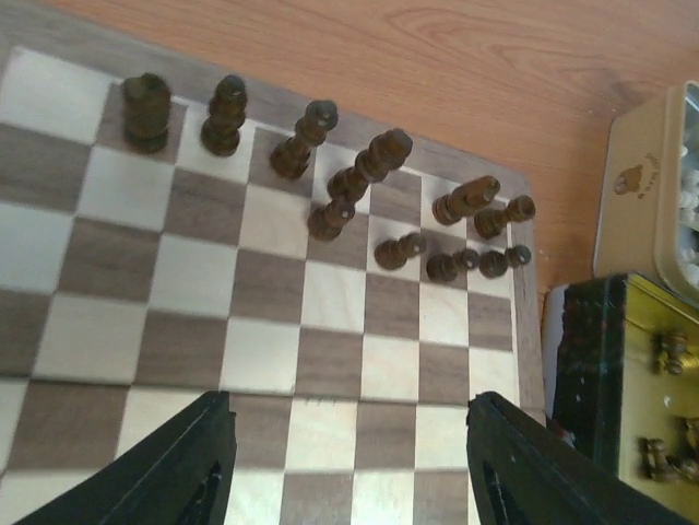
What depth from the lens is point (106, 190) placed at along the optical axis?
16.5 cm

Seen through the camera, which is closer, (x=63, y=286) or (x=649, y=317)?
(x=63, y=286)

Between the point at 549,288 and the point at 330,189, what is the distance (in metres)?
0.18

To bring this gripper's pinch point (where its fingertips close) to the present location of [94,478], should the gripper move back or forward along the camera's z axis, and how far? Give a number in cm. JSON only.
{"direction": "back", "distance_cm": 3.4}

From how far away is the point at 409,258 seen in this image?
199 millimetres

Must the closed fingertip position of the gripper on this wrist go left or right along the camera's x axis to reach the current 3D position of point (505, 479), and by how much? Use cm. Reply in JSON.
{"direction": "right", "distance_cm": 2.6}

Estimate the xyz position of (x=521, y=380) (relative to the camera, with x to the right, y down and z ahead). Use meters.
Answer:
(0.095, 0.063, 0.231)

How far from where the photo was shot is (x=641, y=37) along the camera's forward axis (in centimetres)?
43.6

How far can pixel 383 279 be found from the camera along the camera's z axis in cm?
20.9

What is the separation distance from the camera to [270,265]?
0.19m

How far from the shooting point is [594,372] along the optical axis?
0.756 feet

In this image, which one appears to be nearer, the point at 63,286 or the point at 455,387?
the point at 63,286

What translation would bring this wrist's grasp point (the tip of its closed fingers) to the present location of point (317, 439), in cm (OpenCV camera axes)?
(-1.3, 3.8, 8.2)

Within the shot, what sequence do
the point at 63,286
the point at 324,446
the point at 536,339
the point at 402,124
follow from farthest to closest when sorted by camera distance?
the point at 402,124 > the point at 536,339 > the point at 324,446 > the point at 63,286

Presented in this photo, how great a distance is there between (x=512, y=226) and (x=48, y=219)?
23.2cm

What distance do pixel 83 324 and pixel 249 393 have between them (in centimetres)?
6.5

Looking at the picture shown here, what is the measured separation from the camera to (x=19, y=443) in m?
0.14

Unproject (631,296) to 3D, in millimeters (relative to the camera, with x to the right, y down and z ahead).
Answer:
(188, 22, 278)

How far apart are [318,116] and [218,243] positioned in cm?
6.6

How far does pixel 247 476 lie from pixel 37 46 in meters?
0.19

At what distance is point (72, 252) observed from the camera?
0.508 ft

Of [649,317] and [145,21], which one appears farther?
[649,317]

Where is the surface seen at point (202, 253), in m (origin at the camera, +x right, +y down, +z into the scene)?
(-0.059, -0.004, 0.175)

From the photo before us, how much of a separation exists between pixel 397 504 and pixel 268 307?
0.337 ft

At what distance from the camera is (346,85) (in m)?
0.26

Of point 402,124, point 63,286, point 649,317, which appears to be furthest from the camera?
point 649,317

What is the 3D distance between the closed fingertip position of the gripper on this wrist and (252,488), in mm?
92
